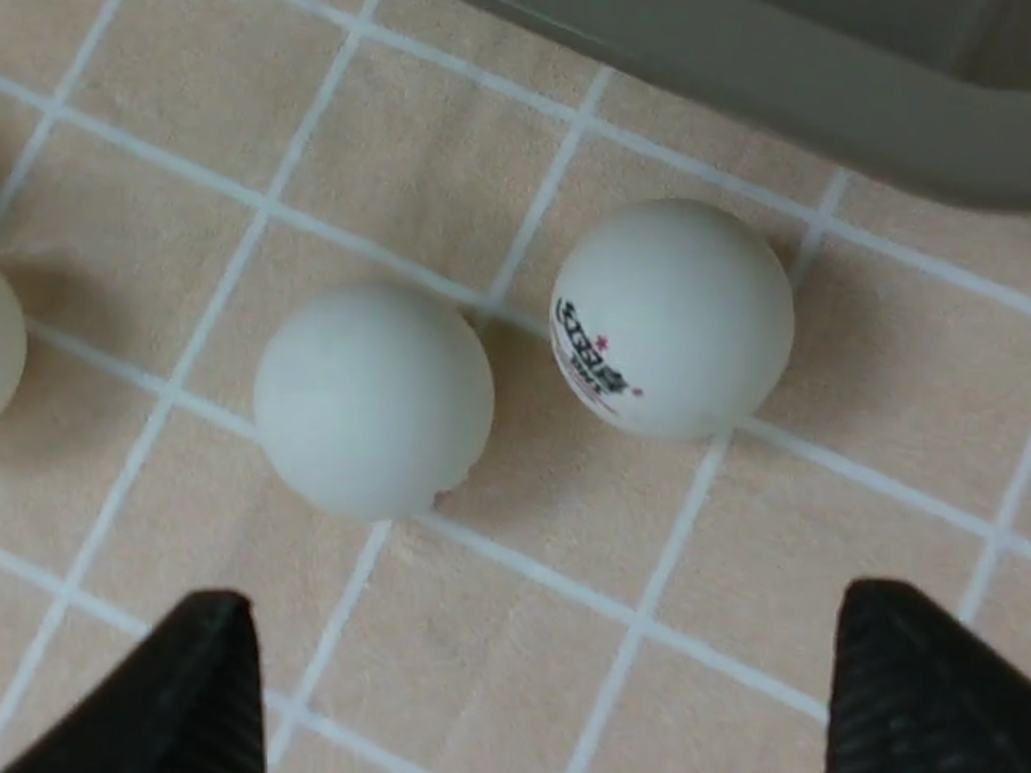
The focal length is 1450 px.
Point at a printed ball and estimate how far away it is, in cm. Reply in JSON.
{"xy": [671, 319], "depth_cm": 22.2}
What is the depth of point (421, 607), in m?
0.25
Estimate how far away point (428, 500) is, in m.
0.23
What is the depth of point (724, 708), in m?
0.24
